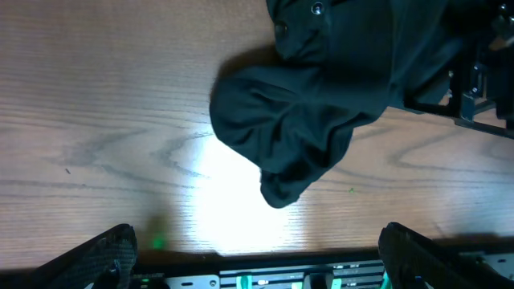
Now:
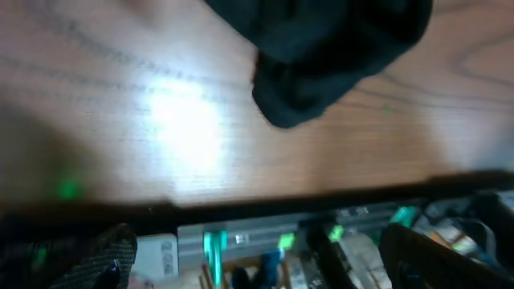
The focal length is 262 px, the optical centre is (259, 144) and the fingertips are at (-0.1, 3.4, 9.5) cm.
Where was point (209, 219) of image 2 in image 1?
[239, 266]
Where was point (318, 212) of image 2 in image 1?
[317, 265]
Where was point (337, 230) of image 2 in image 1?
[338, 283]
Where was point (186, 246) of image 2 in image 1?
[225, 285]
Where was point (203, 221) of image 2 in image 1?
[236, 267]
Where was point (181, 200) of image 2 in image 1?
[223, 253]
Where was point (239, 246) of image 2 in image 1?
[261, 288]
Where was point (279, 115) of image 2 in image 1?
[272, 201]
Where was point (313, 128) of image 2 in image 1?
[303, 206]
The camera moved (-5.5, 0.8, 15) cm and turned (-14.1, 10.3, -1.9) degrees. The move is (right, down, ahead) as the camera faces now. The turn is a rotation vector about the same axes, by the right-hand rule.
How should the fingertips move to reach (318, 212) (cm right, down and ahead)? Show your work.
Same point in image 1: (317, 265)
Lens distortion: small
Without the rotation = (317, 265) rotated by (14.1, -10.3, 1.9) degrees = (264, 193)
Parallax in x = 264 − 318 = -54 px
Pixels from centre = 264 − 259 = 5 px
Depth = (focal length × move right − pixels from centre × move ahead) ÷ parallax = (262 × (-5.5) − 5 × 15) ÷ (-54) = (-1441 − 75) ÷ (-54) = -1516 ÷ (-54) = 28.1 cm
Right of the camera = (x − centre x) × depth ÷ focal length = (318 − 259) × 28.1 ÷ 262 = 6.3 cm
Down from the camera = (y − centre y) × depth ÷ focal length = (212 − 144) × 28.1 ÷ 262 = 7.3 cm
Offset = (right, down, depth) − fingertips = (6.3, 7.3, 28.1) − (-0.1, 3.4, 9.5) = (6.4, 3.9, 18.6) cm
Between the fingers? no
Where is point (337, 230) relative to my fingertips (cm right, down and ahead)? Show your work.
Same point in image 1: (338, 283)
Lens distortion: small
Without the rotation = (338, 283) rotated by (14.1, -10.3, 1.9) degrees = (281, 207)
Parallax in x = 281 − 337 = -56 px
Pixels from centre = 281 − 259 = 22 px
Depth = (focal length × move right − pixels from centre × move ahead) ÷ parallax = (262 × (-5.5) − 22 × 15) ÷ (-56) = (-1441 − 330) ÷ (-56) = -1771 ÷ (-56) = 31.6 cm
Right of the camera ≈ 9.5 cm
Down from the camera ≈ 10.5 cm
Offset = (right, down, depth) − fingertips = (9.5, 10.5, 31.6) − (-0.1, 3.4, 9.5) = (9.6, 7.1, 22.1) cm
Between the fingers? no
